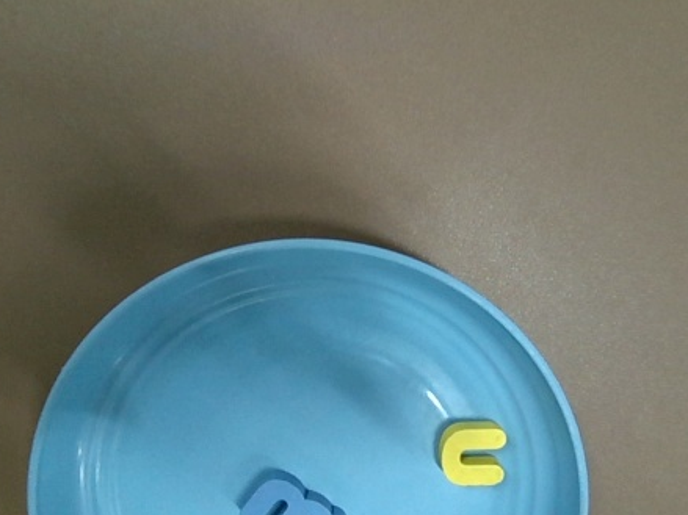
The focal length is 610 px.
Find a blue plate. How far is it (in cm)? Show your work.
Pixel: (345, 357)
Opposite edges: (28, 469), (586, 469)
Size in the image = 586 − 28 = 558 px
True size ≈ 19.2 cm
Distance from the camera = focal length × true size / size in the image = 610 × 19.2 / 558 = 21.0 cm
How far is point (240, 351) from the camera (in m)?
0.220
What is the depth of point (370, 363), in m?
0.225
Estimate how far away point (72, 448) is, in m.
0.214
